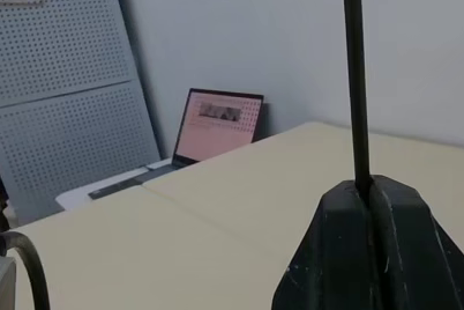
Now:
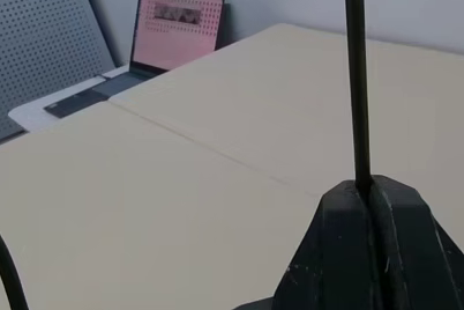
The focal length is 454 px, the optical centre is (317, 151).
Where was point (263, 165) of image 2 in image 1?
[281, 250]
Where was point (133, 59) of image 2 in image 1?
[176, 152]
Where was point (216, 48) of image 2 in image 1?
[251, 142]
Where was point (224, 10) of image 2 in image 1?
[262, 110]
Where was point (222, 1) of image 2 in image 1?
[261, 101]
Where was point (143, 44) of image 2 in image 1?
[187, 139]
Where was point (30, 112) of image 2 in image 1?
[75, 197]
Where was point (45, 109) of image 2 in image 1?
[89, 194]
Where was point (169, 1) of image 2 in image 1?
[213, 101]
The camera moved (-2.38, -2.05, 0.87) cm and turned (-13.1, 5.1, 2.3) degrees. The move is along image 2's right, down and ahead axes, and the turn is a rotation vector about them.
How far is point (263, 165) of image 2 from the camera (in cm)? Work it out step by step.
Match in image 1: (281, 250)
Lens distortion: small
Corrected for the turn = (281, 250) rotated by (13.1, -5.1, -2.3) degrees = (243, 147)
Disparity in x = 243 - 263 = -20 px
Pixels from centre = 243 - 317 = -74 px
Depth = (focal length * move right - pixels from centre * move ahead) / disparity = (454 * (-2.38) - (-74) * 0.87) / (-20) = (-1080.52 - (-64.38)) / (-20) = -1016.14 / (-20) = 50.8 cm
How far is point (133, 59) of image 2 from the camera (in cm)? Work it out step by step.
Match in image 1: (176, 152)
Lens distortion: small
Corrected for the turn = (176, 152) rotated by (13.1, -5.1, -2.3) degrees = (124, 52)
Disparity in x = 124 - 133 = -9 px, too small to triangulate
Depth ~ 126.0 cm
